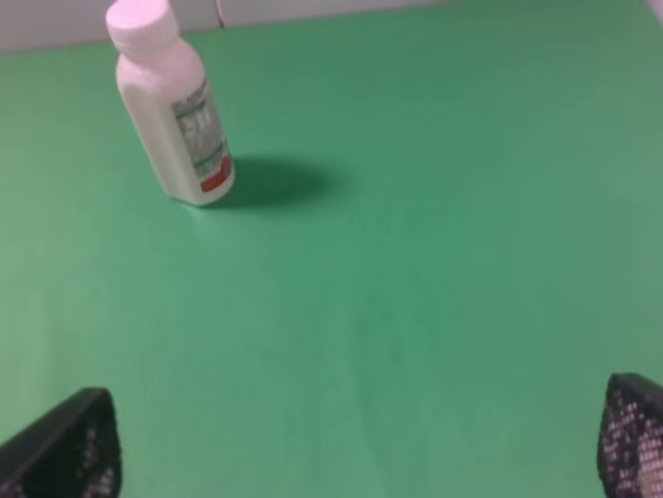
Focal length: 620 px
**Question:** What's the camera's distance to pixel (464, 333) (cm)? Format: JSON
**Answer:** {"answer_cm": 39.1}

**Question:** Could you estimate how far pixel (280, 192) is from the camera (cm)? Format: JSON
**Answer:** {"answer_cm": 48.8}

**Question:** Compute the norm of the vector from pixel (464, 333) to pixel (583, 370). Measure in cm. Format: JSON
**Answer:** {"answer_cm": 7.0}

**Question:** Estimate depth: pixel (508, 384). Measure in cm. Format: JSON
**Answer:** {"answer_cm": 36.7}

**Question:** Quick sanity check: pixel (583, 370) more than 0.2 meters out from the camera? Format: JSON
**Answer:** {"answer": true}

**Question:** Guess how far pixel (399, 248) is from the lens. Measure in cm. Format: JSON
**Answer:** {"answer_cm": 44.0}

